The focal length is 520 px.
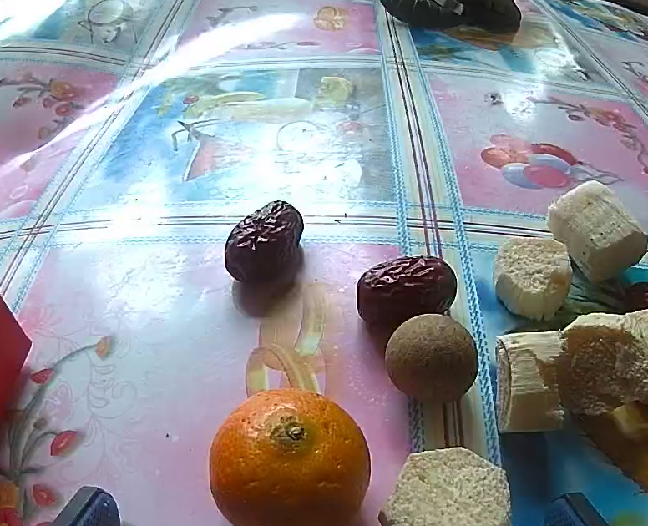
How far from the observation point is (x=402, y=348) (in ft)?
0.39

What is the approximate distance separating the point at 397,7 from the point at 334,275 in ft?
0.87

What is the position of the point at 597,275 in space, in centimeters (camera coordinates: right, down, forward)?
(8.9, 0.1, 15.2)

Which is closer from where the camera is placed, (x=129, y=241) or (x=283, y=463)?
(x=283, y=463)

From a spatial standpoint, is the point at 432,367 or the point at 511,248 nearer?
the point at 432,367

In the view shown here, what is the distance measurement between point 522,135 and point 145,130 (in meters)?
0.17

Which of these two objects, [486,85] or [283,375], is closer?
[283,375]

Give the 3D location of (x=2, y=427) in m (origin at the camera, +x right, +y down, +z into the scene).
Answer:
(-0.092, 0.042, 0.120)

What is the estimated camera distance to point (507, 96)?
0.25m

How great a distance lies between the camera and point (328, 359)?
0.14m

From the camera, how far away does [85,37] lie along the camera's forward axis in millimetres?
279

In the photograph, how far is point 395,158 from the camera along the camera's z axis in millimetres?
203

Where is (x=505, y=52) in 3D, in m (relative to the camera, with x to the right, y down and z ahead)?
(0.118, -0.145, 0.310)

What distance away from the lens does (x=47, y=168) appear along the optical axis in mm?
215

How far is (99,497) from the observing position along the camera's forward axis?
9.6 centimetres

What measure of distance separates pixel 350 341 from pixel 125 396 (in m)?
0.06

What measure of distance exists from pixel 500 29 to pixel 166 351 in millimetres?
341

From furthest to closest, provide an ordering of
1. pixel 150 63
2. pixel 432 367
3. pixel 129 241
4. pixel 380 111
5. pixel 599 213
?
pixel 150 63, pixel 380 111, pixel 129 241, pixel 599 213, pixel 432 367

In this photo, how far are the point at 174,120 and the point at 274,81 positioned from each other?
0.06 metres

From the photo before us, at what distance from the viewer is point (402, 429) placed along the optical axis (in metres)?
0.12

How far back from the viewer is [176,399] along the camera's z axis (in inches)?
5.02

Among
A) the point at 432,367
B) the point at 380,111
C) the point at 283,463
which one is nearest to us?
the point at 283,463

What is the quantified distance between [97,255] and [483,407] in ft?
0.44
